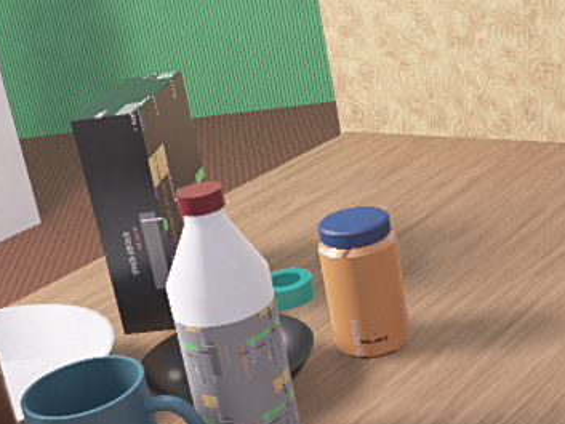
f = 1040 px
Along the camera's viewing axis, the surface at 13,372 is 94 cm out.
Relative to the camera, the bottle at 232,344 sits at a depth of 68 cm.
Measured from the camera, the box at 140,188 is 92 cm away.
Of the surface at 306,258 and the surface at 13,378, the one in front from the camera's view is the surface at 13,378.
